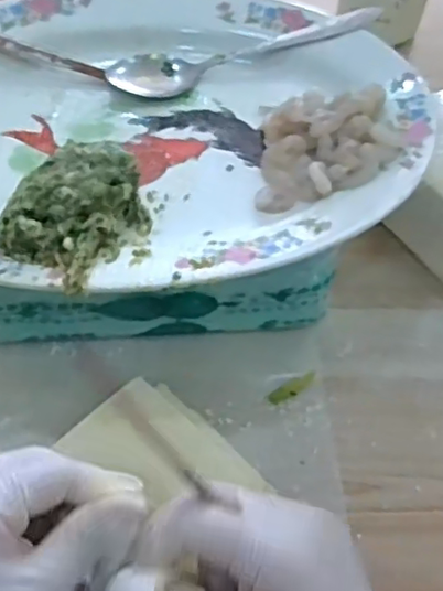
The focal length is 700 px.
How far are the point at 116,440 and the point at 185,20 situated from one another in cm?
28.2

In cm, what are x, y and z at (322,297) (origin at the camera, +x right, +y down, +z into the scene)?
(6.3, 0.1, 43.8)

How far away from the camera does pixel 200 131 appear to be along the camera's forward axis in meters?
0.45

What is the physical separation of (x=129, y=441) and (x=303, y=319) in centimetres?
13.4

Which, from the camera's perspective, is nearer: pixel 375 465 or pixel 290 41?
pixel 375 465

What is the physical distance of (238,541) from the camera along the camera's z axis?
0.866ft

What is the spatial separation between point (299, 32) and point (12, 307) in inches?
10.28

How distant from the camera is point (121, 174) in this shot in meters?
0.38

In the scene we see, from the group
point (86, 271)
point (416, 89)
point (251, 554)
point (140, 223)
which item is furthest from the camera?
point (416, 89)

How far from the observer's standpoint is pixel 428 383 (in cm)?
44.2

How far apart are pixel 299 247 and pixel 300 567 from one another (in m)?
0.16

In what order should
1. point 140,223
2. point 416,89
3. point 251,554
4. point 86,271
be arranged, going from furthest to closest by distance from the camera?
point 416,89
point 140,223
point 86,271
point 251,554

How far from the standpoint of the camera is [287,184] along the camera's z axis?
0.41 metres

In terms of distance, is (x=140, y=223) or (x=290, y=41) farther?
(x=290, y=41)

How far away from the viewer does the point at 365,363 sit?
45.0cm

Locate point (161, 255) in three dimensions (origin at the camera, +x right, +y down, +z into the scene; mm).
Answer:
(-31, -21, 367)

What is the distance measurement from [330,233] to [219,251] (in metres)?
0.06

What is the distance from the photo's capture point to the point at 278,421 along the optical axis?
0.43 meters

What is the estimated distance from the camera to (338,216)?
379 millimetres

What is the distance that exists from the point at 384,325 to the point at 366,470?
9.8 cm

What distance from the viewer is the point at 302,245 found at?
1.196ft

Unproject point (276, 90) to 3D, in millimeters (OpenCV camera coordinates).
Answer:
(36, -134, 464)

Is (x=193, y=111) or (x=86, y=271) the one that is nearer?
(x=86, y=271)
